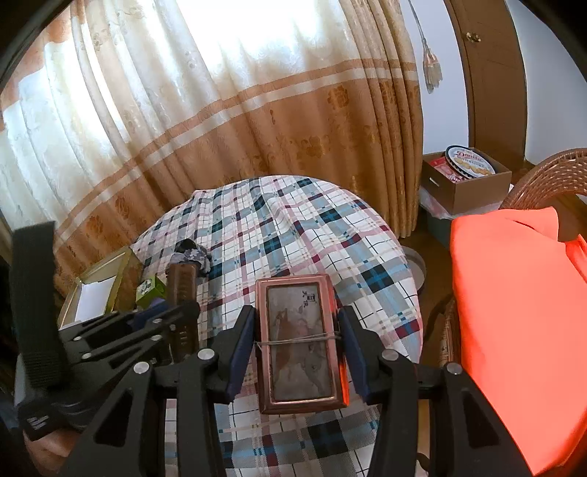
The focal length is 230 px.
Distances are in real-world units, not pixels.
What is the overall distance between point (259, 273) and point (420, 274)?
728 millimetres

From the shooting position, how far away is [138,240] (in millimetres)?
424

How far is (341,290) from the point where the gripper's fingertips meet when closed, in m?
0.071

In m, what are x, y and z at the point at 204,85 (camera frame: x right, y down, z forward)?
(-0.224, -0.412, 0.408)

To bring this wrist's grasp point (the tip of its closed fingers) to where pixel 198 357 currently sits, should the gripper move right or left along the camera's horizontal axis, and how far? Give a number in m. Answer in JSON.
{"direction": "left", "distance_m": 0.038}

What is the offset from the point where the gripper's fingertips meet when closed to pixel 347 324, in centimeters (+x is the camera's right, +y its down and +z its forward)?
(2.3, -0.3, -2.9)

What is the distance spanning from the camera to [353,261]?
0.676 feet

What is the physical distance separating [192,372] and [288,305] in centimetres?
6.1

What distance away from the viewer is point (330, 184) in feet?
1.054

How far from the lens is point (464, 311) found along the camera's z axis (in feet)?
0.823

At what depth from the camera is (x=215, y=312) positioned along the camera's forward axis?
0.227m

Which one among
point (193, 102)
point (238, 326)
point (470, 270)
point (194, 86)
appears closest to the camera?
point (238, 326)

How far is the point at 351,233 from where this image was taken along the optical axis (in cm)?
23.1

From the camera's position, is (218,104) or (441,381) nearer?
(441,381)

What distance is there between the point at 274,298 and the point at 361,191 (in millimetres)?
792

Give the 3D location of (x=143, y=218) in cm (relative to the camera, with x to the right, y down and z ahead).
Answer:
(-51.9, -11.9, 63.6)

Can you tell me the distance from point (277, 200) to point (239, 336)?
267mm

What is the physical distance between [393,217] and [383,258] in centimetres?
71.1

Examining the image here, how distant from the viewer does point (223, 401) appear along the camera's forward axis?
6.4 cm

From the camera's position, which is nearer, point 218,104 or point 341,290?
point 341,290

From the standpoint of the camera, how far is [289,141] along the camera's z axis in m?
0.642

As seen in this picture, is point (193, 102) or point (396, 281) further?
point (193, 102)

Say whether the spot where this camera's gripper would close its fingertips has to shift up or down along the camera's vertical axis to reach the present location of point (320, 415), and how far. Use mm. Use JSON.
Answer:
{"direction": "down", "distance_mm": 70}

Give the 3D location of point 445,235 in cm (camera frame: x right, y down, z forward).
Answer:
(60.0, -7.2, 75.8)

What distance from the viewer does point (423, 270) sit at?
2.526 ft

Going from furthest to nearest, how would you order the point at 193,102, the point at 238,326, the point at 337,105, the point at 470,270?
the point at 337,105, the point at 193,102, the point at 470,270, the point at 238,326

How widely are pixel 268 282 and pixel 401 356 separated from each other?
7.7 cm
